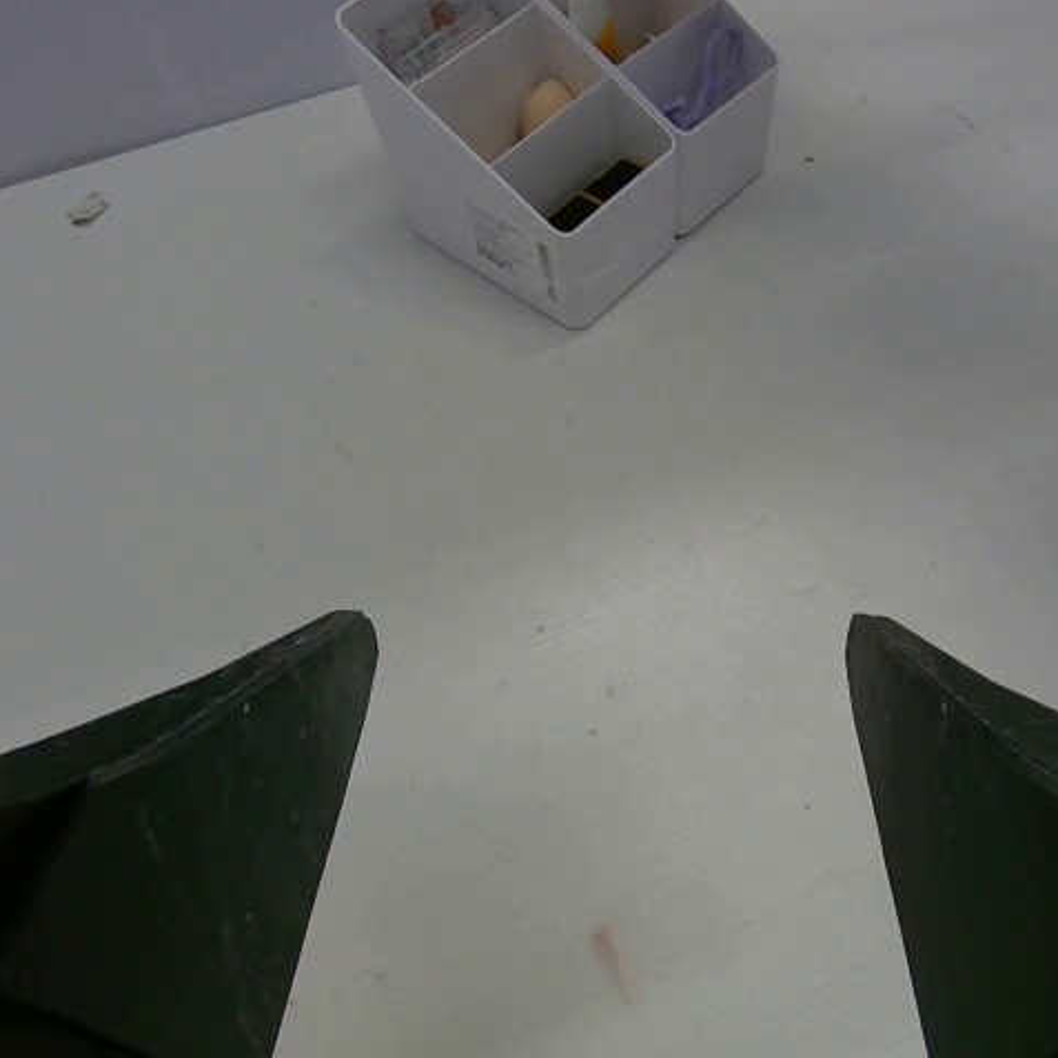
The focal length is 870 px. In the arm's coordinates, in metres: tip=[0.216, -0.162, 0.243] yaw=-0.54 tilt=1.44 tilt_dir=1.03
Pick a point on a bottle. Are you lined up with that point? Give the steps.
Bottle: at (597, 27)
Going straight down, the gripper lands at: (633, 885)
Offset right in the image ~ -0.023 m
Offset up in the image ~ 0.427 m
Image right, in the arm's axes = (cos(yaw), sin(yaw)) = (cos(-0.54), sin(-0.54)) = (0.858, -0.514)
Image up, in the arm's axes = (-sin(yaw), cos(yaw)) = (0.514, 0.858)
Move = offset right * image right + offset up * image up = -0.023 * (0.858, -0.514) + 0.427 * (0.514, 0.858) = (0.200, 0.378) m
Target = tip + move = (0.216, -0.162) + (0.200, 0.378) = (0.416, 0.216) m
Distance to move = sqrt(0.200**2 + 0.378**2) = 0.428 m
Lined up (within 0.02 m)? 0.428 >= 0.02, so no
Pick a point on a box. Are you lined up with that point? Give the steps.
Box: at (484, 187)
Going straight down, the gripper lands at: (633, 885)
Offset right in the image ~ -0.076 m
Offset up in the image ~ 0.312 m
Image right, in the arm's axes = (cos(yaw), sin(yaw)) = (cos(-0.54), sin(-0.54)) = (0.858, -0.514)
Image up, in the arm's axes = (-sin(yaw), cos(yaw)) = (0.514, 0.858)
Move = offset right * image right + offset up * image up = -0.076 * (0.858, -0.514) + 0.312 * (0.514, 0.858) = (0.095, 0.307) m
Target = tip + move = (0.216, -0.162) + (0.095, 0.307) = (0.311, 0.145) m
Distance to move = sqrt(0.095**2 + 0.307**2) = 0.321 m
Lined up (within 0.02 m)? 0.321 >= 0.02, so no
